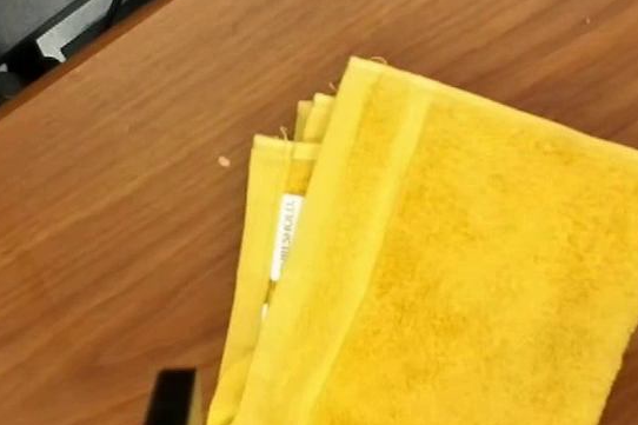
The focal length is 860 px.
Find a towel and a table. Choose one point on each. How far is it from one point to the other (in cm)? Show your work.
Towel: at (465, 287), depth ≈ 39.5 cm
Table: at (65, 263), depth ≈ 43.2 cm
Gap in the image plane ≈ 19.3 cm
Depth gap = 43.2 − 39.5 = 3.7 cm
Distance = √(gap in the image plane² + depth gap²) = √(19.3² + 3.7²) = 19.7 cm
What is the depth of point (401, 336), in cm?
40.3
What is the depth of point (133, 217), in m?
0.421
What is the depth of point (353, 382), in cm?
41.1
